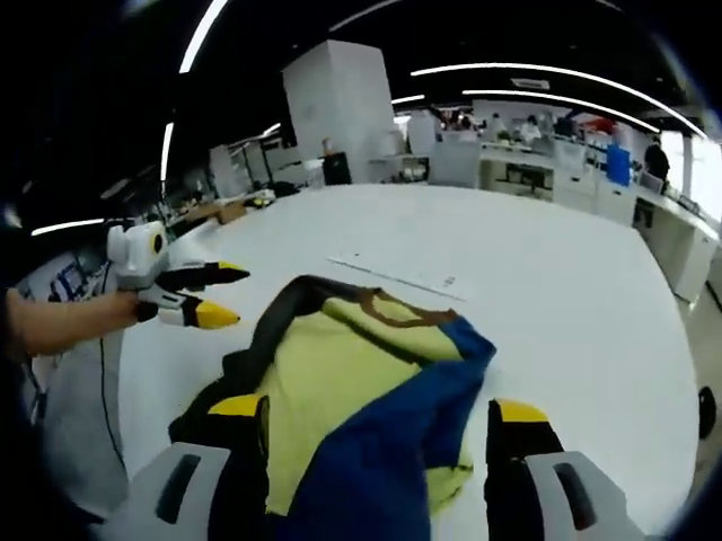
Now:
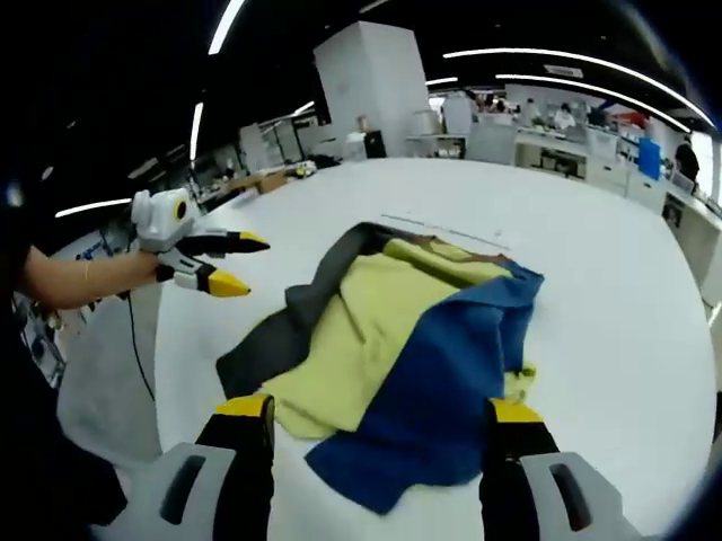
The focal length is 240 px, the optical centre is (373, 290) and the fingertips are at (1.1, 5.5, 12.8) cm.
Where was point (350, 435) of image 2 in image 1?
[283, 518]
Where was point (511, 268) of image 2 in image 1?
[457, 336]
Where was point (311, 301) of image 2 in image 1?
[246, 372]
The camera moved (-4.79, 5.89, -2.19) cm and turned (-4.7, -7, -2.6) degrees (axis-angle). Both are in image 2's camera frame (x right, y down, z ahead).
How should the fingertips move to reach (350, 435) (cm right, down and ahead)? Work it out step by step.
Same point in image 1: (283, 518)
Lens distortion: too large to triangulate
Depth ≈ 16.7 cm
Right of the camera ≈ -1.9 cm
Down from the camera ≈ 11.7 cm
Offset = (right, down, depth) − fingertips = (-1.9, 11.7, 16.7) − (1.1, 5.5, 12.8) = (-3.0, 6.2, 3.9) cm
Between the fingers? no
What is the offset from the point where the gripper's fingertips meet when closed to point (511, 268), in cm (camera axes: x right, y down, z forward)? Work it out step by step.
Same point in image 1: (457, 336)
Lens distortion: too large to triangulate
Depth ≈ 25.4 cm
Right of the camera ≈ 16.6 cm
Down from the camera ≈ -2.6 cm
Offset = (right, down, depth) − fingertips = (16.6, -2.6, 25.4) − (1.1, 5.5, 12.8) = (15.5, -8.1, 12.6) cm
Between the fingers? no
